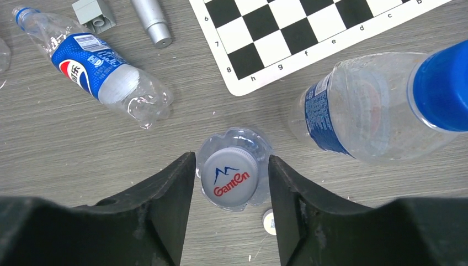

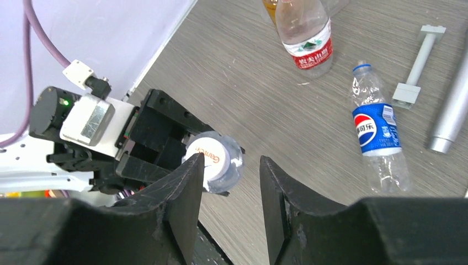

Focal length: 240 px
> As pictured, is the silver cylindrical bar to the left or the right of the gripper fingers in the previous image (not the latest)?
Left
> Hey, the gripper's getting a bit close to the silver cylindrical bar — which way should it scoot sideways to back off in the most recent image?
Left
